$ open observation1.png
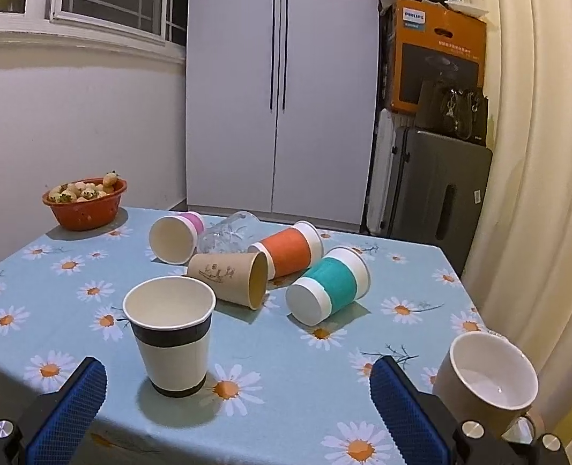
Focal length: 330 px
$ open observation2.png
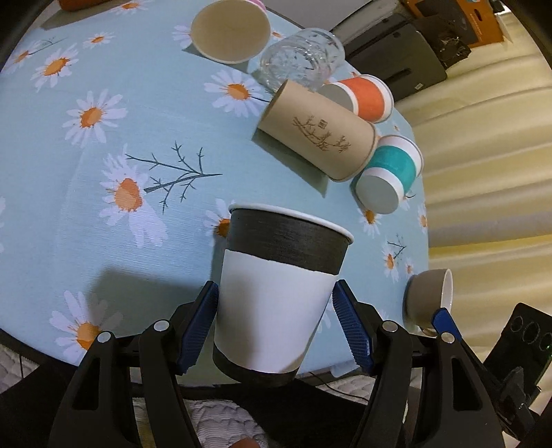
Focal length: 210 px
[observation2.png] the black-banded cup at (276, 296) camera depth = 4 in
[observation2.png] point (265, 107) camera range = 7 in
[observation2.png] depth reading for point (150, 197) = 5 in
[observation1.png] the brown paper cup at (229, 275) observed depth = 15 in
